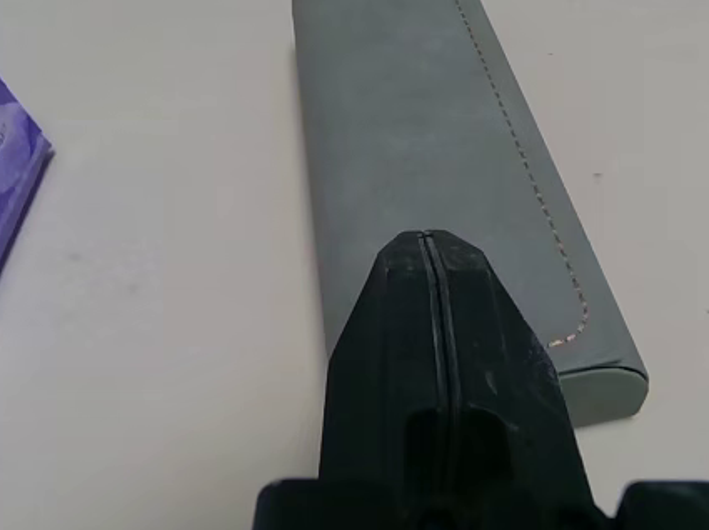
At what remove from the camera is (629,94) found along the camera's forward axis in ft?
0.593

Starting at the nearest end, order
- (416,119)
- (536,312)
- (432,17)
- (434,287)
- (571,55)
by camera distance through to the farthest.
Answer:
1. (434,287)
2. (536,312)
3. (416,119)
4. (432,17)
5. (571,55)

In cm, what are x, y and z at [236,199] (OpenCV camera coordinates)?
(-3.4, -1.9, 18.9)

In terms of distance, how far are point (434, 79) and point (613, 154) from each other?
0.173 feet

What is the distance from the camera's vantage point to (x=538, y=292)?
123mm

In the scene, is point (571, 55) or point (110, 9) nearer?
point (571, 55)

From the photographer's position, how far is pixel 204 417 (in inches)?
5.91

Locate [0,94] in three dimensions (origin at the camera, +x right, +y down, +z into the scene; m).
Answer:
(-0.105, -0.051, 0.194)

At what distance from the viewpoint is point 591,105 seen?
0.594 feet

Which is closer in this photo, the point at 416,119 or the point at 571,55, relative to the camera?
the point at 416,119

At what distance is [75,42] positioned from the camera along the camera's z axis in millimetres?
262

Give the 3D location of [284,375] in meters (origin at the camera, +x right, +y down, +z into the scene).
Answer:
(-0.016, 0.025, 0.151)

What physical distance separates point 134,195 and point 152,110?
0.132 ft

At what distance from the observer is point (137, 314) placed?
17.2cm

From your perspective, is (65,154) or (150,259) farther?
(65,154)

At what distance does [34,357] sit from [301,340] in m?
0.071

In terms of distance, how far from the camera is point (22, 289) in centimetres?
18.5

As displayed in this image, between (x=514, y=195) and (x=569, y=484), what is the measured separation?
0.248 ft

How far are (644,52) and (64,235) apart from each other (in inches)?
7.13

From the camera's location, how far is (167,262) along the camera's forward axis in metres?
0.180

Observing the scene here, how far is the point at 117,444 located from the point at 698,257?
0.138 m

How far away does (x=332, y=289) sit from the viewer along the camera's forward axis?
13.2cm

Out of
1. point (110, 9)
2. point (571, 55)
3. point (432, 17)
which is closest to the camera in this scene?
point (432, 17)
